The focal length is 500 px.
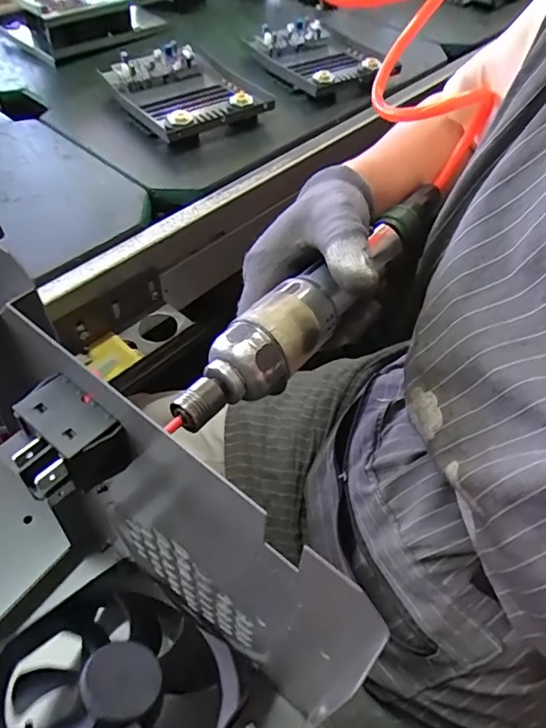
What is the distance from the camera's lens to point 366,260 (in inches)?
9.88

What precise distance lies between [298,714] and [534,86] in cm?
32.7

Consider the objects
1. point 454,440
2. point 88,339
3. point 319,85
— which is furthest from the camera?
point 319,85

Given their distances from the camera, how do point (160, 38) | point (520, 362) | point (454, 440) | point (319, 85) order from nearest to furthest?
point (520, 362) < point (454, 440) < point (319, 85) < point (160, 38)

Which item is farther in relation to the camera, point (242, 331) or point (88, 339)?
point (88, 339)

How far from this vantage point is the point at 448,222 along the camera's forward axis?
1.035 feet

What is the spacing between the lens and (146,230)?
0.494m

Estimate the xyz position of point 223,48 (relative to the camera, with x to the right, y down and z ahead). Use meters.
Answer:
(-0.084, -0.537, 0.856)

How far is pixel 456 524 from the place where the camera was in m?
0.323

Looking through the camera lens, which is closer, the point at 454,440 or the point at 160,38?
the point at 454,440

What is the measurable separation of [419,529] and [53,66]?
75.8 centimetres

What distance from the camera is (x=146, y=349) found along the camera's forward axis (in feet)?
1.625

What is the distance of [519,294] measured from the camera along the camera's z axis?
249 mm

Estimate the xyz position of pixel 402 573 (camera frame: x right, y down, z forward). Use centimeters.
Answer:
(8.6, 13.9, 33.4)

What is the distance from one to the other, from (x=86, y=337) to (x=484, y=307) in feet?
1.204

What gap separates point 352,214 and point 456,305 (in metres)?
0.074

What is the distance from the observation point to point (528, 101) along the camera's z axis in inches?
9.93

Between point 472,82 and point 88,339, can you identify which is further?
point 88,339

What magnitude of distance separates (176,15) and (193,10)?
0.086m

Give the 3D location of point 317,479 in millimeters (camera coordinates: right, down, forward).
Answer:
(40, 103, 450)

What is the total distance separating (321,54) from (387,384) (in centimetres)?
58.2

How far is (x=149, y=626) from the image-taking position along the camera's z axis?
254mm

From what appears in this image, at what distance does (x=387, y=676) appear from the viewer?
1.162 ft
